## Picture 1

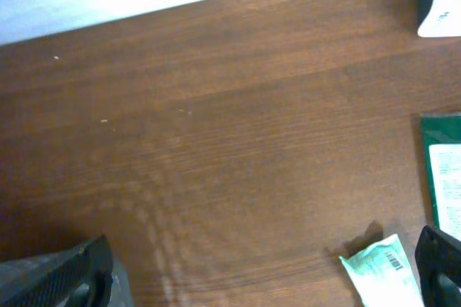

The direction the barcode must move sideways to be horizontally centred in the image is left.
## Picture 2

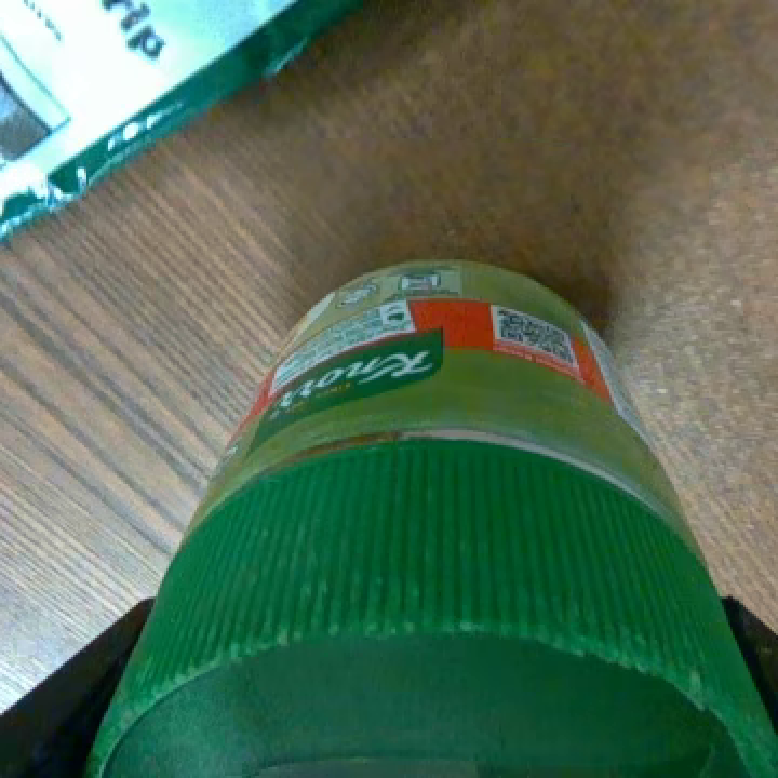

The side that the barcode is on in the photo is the right.
